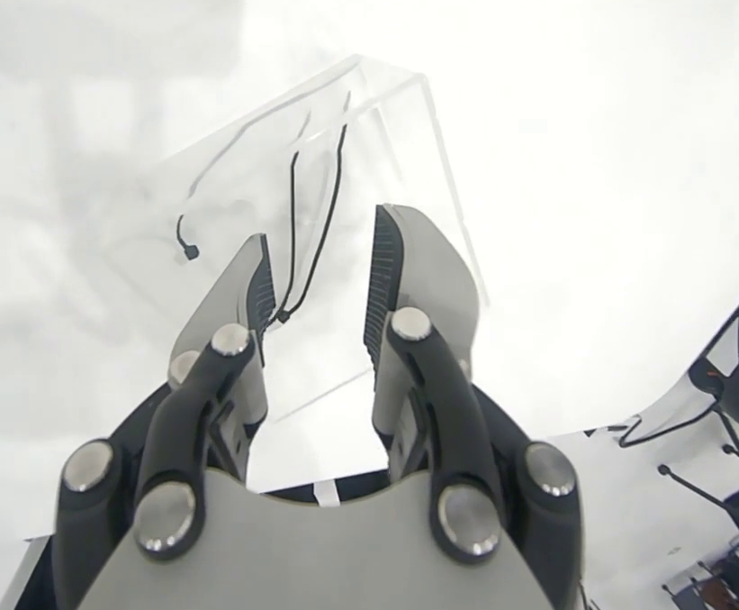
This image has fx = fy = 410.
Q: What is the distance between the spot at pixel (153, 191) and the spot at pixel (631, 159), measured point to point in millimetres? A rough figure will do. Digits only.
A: 213
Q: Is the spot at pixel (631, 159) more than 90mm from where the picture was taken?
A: Yes.
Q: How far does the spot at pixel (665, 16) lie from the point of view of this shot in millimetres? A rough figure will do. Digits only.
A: 153
